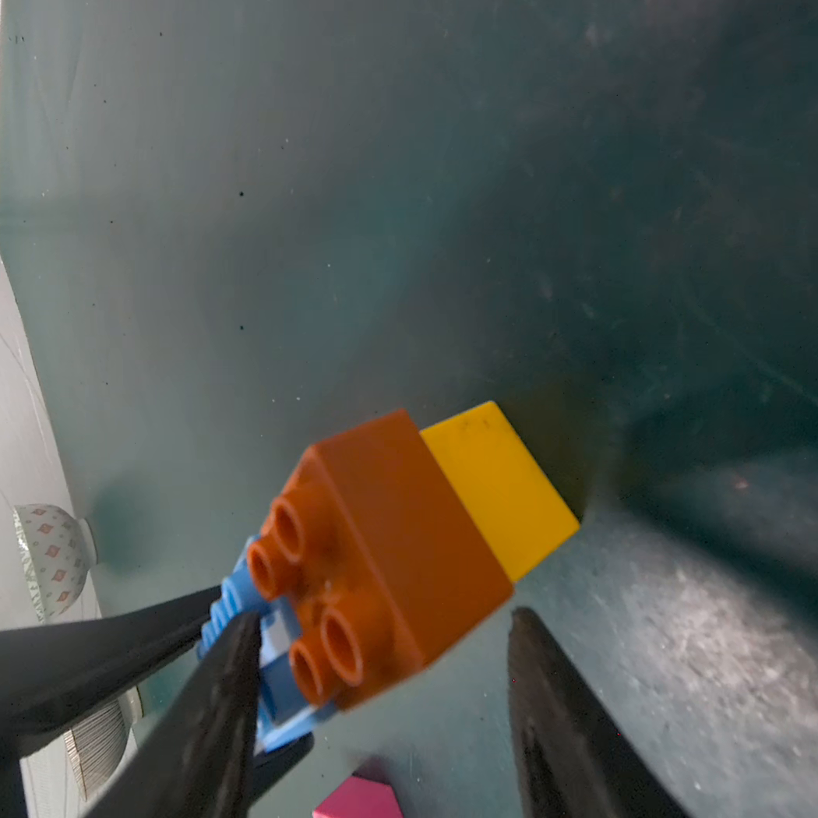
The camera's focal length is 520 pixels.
<question>What's the lateral misalignment of the orange brick @ (389, 558) relative to the jaws? A rough figure will do.</question>
<answer>To line the gripper up with the orange brick @ (389, 558), it needs to move 3 mm right.</answer>
<question>Vertically, in the tool's frame, how far is it from the tool tip's line to the orange brick @ (389, 558)? A rough figure will do.</question>
<answer>In the end effector frame, the vertical misalignment between the approach axis and the orange brick @ (389, 558) is 29 mm up.</answer>
